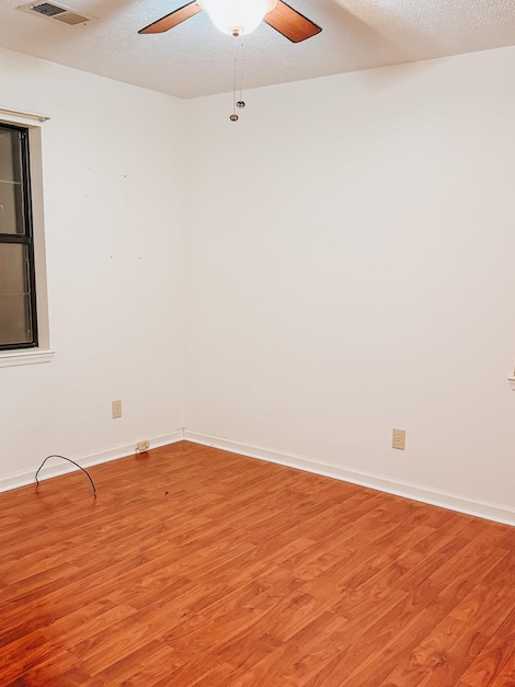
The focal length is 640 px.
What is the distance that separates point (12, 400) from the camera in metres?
3.96

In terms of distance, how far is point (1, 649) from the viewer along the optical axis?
91.6 inches

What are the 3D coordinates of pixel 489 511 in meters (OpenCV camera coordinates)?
(1.36, 0.98, 3.73)

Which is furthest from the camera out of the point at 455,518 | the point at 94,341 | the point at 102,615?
the point at 94,341

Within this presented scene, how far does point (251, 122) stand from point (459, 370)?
224 cm

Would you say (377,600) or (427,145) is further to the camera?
(427,145)

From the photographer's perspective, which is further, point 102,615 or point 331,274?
point 331,274

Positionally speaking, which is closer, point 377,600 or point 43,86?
point 377,600

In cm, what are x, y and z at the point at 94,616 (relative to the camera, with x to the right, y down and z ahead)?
(-67, 113, 257)

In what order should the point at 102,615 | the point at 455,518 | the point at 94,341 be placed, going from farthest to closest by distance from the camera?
1. the point at 94,341
2. the point at 455,518
3. the point at 102,615

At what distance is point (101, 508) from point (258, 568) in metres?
1.14

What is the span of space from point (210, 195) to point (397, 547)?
2.88 meters

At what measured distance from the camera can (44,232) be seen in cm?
408

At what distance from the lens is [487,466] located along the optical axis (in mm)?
3740

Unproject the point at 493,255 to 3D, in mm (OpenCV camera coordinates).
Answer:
(1318, -485, 3653)

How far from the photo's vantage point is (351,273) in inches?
165

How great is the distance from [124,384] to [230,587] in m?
2.19

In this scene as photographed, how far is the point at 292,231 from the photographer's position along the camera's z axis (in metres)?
4.44

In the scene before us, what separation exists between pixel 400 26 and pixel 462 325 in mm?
1612

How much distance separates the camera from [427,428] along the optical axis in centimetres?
394

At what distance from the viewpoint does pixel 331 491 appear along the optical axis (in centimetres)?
408

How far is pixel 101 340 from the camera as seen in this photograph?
14.7 ft

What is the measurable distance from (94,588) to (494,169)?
9.86ft
